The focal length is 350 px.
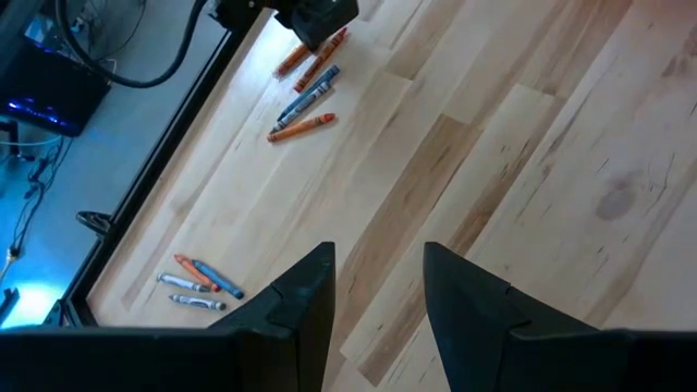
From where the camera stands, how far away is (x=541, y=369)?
5.2 centimetres

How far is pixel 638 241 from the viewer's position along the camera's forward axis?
0.23m

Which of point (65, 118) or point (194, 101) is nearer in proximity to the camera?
point (194, 101)

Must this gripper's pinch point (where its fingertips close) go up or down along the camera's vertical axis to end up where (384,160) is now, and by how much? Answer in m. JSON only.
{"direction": "up", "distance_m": 0.056}

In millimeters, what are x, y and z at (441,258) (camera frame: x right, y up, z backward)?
(23, -15, -91)

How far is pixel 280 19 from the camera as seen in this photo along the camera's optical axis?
350mm

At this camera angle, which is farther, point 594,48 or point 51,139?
point 51,139

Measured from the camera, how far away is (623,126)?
0.836 feet

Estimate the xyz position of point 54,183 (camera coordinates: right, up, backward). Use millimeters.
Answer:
(-2157, 112, -2546)

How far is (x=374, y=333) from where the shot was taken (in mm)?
301

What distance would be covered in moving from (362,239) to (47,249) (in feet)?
9.51

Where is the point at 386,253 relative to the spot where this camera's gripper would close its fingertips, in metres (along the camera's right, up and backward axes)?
(0.021, -0.029, -0.205)

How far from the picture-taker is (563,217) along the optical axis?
258mm

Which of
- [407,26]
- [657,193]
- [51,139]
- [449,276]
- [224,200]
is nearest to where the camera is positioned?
[449,276]

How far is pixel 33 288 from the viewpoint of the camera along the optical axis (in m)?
2.30

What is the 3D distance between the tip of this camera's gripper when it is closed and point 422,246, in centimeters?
19.9

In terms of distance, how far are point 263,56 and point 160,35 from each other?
8.010ft

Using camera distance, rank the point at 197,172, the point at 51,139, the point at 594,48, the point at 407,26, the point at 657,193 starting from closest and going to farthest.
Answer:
the point at 657,193, the point at 594,48, the point at 407,26, the point at 197,172, the point at 51,139

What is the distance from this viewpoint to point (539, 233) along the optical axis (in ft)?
0.86

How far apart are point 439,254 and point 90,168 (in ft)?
9.52

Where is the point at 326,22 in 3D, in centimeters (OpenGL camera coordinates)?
(-2.1, 15.4, -30.6)

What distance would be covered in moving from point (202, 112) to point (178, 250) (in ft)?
0.63

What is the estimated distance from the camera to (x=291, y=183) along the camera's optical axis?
15.14 inches

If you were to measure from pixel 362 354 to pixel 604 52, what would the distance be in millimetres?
312

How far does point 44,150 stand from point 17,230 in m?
0.63

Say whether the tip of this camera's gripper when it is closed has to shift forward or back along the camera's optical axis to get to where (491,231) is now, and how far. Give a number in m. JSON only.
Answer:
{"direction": "forward", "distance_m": 0.169}

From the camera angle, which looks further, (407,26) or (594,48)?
(407,26)
